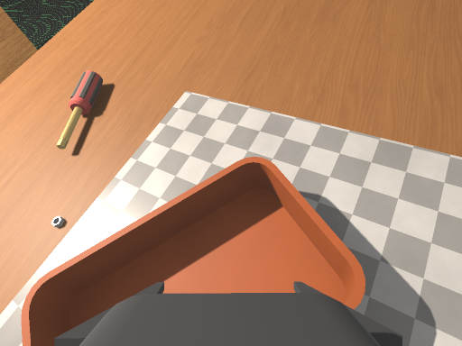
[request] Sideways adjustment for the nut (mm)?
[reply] left 174
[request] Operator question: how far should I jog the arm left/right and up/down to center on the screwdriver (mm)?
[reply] left 192, up 155
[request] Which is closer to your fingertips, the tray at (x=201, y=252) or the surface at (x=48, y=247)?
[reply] tray
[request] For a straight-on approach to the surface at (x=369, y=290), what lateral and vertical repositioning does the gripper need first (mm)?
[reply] right 100, down 18
